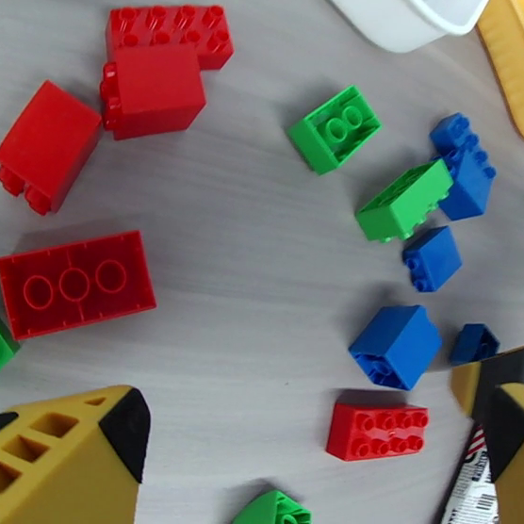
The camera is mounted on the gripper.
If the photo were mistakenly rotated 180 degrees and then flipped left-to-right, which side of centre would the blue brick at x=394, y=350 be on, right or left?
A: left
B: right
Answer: B
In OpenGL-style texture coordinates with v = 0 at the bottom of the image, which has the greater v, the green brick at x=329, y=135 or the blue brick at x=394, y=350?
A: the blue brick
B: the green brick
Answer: B
